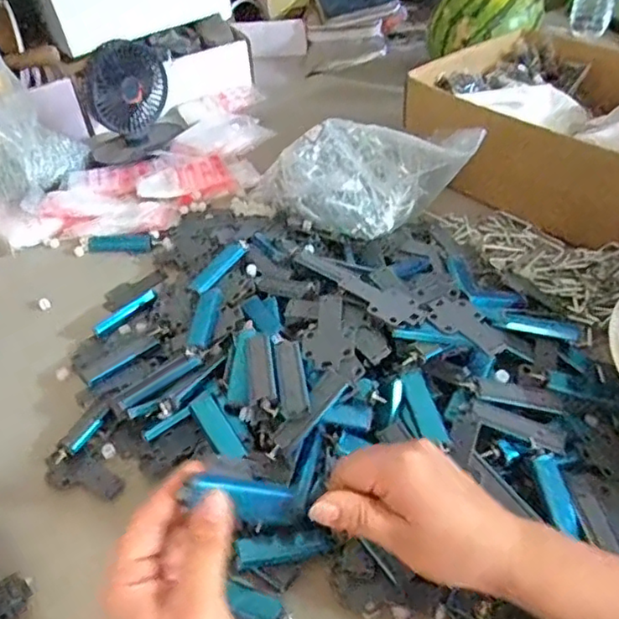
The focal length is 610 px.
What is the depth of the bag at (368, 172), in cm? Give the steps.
Edge pixels: (253, 195), (485, 132)
Actual size: about 28.8 cm
Apparent size = sqrt((485 - 253)^2 + (195 - 132)^2) = 240 px
Distance from the camera = focal length * actual size / apparent size = 610 * 28.8 / 240 = 73.2 cm
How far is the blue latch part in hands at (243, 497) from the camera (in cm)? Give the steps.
Edge pixels: (180, 491), (300, 510)
Actual size: about 6.9 cm
Apparent size = sqrt((300 - 180)^2 + (510 - 491)^2) = 121 px
Distance from the camera = focal length * actual size / apparent size = 610 * 6.9 / 121 = 34.8 cm
